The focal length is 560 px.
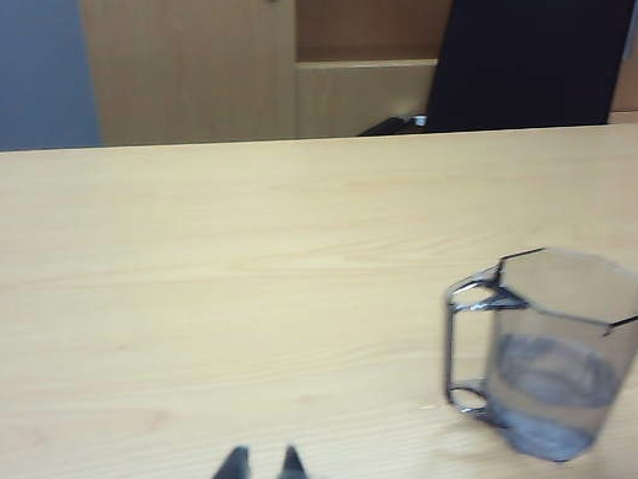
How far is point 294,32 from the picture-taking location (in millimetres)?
1431

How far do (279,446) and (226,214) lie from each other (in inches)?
13.77

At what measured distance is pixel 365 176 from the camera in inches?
29.50

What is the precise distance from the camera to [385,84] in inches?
60.55

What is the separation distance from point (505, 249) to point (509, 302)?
291mm

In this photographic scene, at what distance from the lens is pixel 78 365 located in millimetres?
397

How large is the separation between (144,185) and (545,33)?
106.0cm

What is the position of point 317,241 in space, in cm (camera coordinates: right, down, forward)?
(-0.1, 0.3, 57.4)

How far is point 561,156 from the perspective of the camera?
83.7cm

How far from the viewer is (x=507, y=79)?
4.553 feet

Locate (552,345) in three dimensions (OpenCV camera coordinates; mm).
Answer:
(118, 54, 283)

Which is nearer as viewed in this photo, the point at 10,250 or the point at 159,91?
the point at 10,250

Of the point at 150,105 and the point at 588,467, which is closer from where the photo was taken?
the point at 588,467

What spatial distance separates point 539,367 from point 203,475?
19.2cm

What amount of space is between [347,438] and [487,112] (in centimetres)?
124.5

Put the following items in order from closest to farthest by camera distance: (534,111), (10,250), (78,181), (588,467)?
(588,467)
(10,250)
(78,181)
(534,111)

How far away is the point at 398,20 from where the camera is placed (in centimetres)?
187.5

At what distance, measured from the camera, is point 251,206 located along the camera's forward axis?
25.90 inches

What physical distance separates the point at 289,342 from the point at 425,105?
1.29m

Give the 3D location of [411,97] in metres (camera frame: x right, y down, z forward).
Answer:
(0.259, -0.397, 1.570)

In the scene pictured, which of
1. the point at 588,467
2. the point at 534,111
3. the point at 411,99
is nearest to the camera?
the point at 588,467

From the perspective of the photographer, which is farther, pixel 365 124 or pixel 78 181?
pixel 365 124

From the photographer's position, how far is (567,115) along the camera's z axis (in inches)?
52.31
